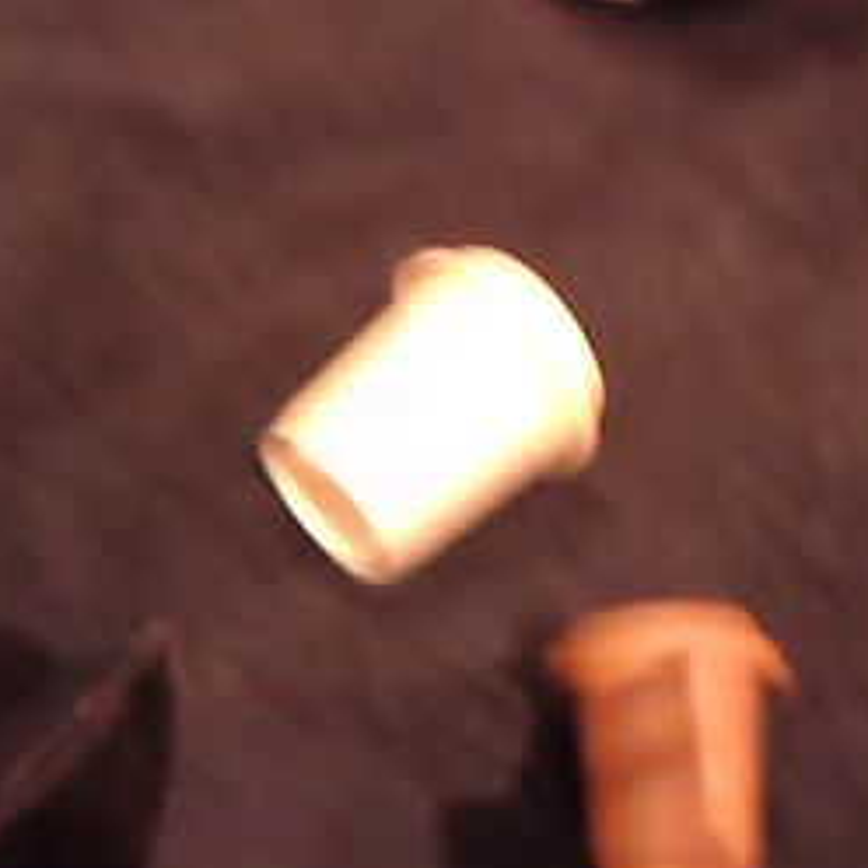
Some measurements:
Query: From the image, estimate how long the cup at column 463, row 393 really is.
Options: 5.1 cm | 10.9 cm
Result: 5.1 cm
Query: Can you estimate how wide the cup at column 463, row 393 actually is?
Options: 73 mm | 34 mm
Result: 34 mm
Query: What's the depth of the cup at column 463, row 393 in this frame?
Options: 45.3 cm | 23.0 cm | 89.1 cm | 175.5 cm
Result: 23.0 cm
